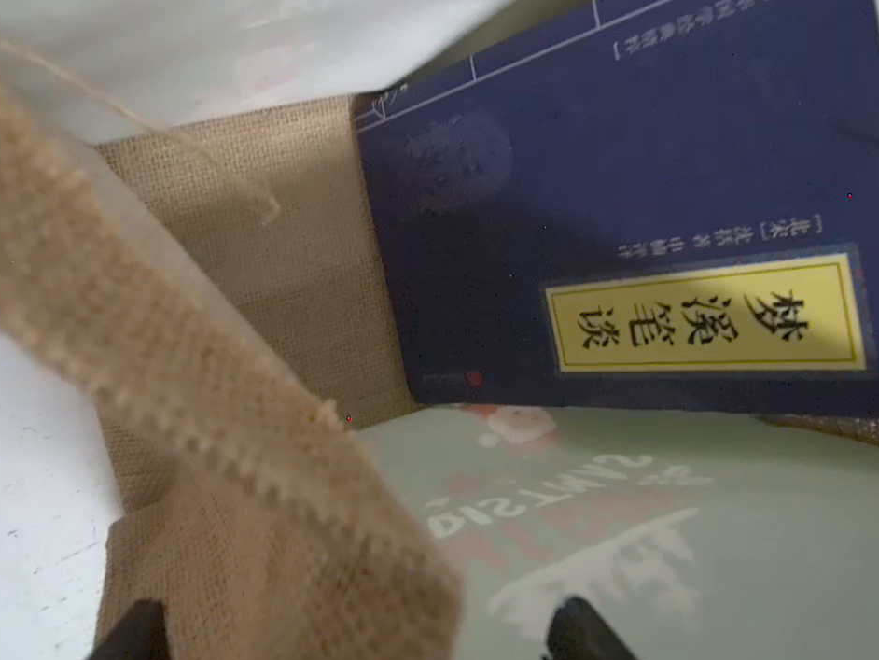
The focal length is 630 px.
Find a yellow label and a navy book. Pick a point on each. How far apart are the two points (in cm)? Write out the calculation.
Yellow label: pixel (747, 316), depth ≈ 18.7 cm
Navy book: pixel (679, 216), depth ≈ 19.4 cm
Offset across the image ≈ 3.3 cm
Depth offset = 19.4 - 18.7 = 0.7 cm
Distance = sqrt(offset across the image^2 + depth offset^2) = sqrt(3.3^2 + 0.7^2) = 3.4 cm
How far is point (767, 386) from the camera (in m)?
0.186
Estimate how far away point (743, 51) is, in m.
0.174
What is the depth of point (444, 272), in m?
0.267
